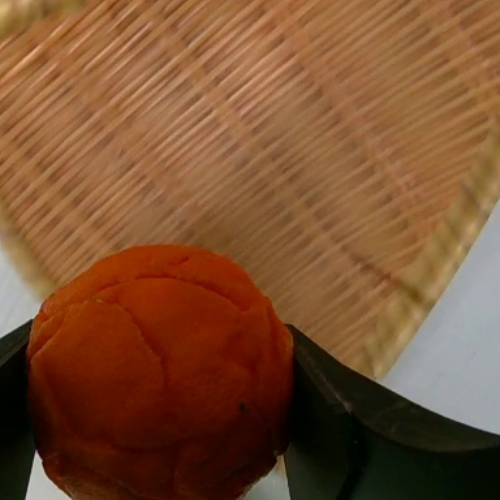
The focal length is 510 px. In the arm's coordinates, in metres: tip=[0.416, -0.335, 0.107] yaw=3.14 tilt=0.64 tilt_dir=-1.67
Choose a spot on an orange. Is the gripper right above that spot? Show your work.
Orange: pixel (160, 356)
Where the gripper would land: (160, 334)
Gap right in the image ≈ -0.001 m
Gap up in the image ≈ 0.012 m, ignoring height (the point only appears below the landing spot because of the viewpoint)
Image right, in the arm's axes = (cos(yaw), sin(yaw)) = (cos(3.14), sin(3.14)) = (-1.000, 0.002)
Image up, in the arm's axes = (-sin(yaw), cos(yaw)) = (-0.002, -1.000)
Move = gap right × image right + gap up × image up = -0.001 × (-1.000, 0.002) + 0.012 × (-0.002, -1.000) = (0.001, -0.012) m
Goal = tip + move = (0.416, -0.335) + (0.001, -0.012) = (0.417, -0.347) m
Length of the move = √(0.001² + (-0.012)²) = 0.012 m
Lined up (within 0.02 m)? 0.012 < 0.02, so yes
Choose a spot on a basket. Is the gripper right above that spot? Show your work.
Basket: pixel (314, 121)
Where the gripper would land: (160, 334)
Gap right in the image ≈ 0.067 m
Gap up in the image ≈ 0.062 m
Image right, in the arm's axes = (cos(yaw), sin(yaw)) = (cos(3.14), sin(3.14)) = (-1.000, 0.002)
Image up, in the arm's axes = (-sin(yaw), cos(yaw)) = (-0.002, -1.000)
Move = gap right × image right + gap up × image up = 0.067 × (-1.000, 0.002) + 0.062 × (-0.002, -1.000) = (-0.067, -0.062) m
Goal = tip + move = (0.416, -0.335) + (-0.067, -0.062) = (0.349, -0.397) m
Length of the move = √((-0.067)² + (-0.062)²) = 0.091 m
Lined up (within 0.02 m)? 0.091 ≥ 0.02, so no
